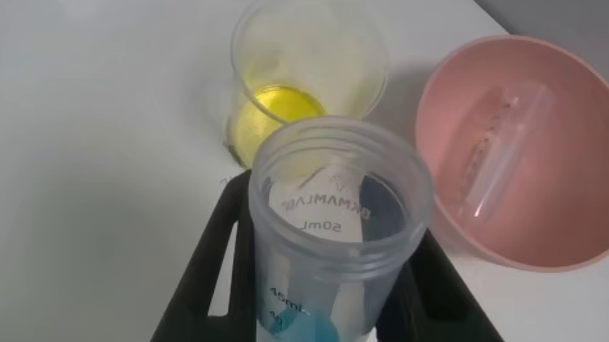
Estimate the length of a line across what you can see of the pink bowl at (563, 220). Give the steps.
Actual span ~ 14.9 cm
Opposite edges: (508, 36), (553, 270)
Apparent span = sqrt((553 - 508)**2 + (270 - 36)**2) = 238 px
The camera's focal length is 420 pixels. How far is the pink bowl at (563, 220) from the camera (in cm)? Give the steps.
Distance = focal length * actual span / apparent span = 420 * 14.9 / 238 = 26.3 cm
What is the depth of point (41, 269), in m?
0.27
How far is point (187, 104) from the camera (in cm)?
30.4
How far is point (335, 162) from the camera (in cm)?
11.0
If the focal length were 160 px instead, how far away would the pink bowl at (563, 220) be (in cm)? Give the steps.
Distance = focal length * actual span / apparent span = 160 * 14.9 / 238 = 10.0 cm
